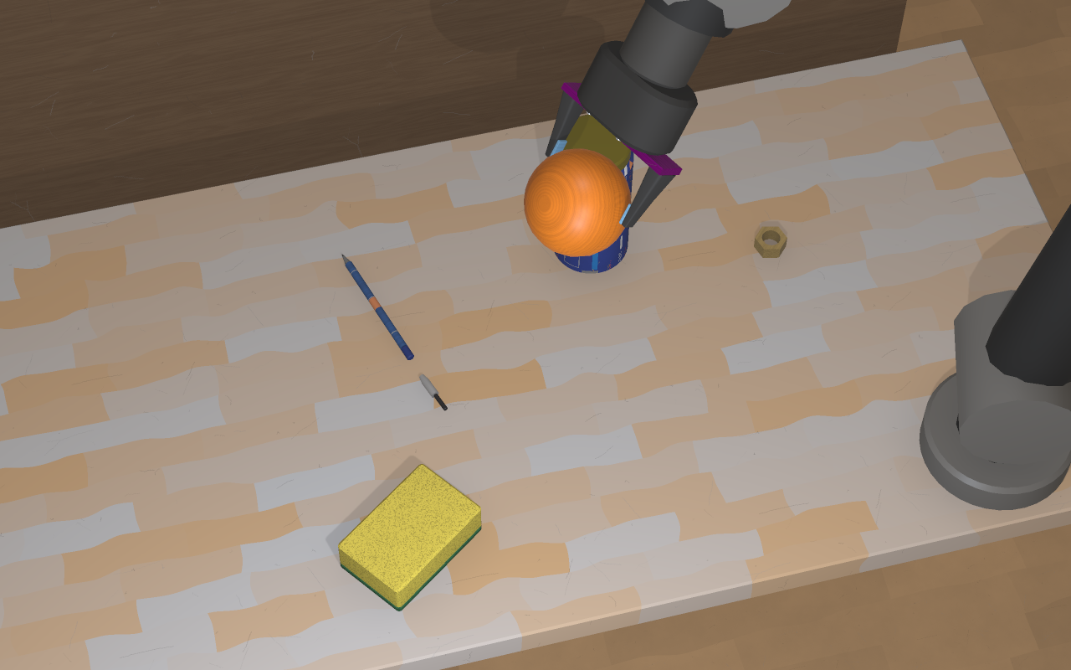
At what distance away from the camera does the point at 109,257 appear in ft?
6.980

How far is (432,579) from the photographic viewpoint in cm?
194.3

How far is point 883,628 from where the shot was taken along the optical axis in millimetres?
2652

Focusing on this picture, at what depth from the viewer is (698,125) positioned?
221.9 centimetres

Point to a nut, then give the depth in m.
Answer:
(773, 235), 2.139 m

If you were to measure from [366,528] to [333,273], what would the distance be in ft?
0.953

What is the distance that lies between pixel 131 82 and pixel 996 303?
2.836 ft

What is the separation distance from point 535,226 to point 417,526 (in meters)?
0.319

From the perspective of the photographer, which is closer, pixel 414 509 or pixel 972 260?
pixel 414 509

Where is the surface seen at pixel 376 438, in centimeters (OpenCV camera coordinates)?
(-13.7, 8.9, 202.2)

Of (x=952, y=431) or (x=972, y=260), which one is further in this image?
(x=972, y=260)

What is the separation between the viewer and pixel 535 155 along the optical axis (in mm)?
2197

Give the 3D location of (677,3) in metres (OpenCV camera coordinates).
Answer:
(0.100, -0.233, 1.647)

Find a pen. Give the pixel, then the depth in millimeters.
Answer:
[378,308], 2089 millimeters

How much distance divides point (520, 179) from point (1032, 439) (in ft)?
1.811

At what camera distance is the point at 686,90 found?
1.708 m

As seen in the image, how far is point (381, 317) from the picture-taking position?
2085 mm

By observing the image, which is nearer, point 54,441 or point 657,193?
point 657,193

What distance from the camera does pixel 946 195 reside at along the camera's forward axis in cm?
217.4
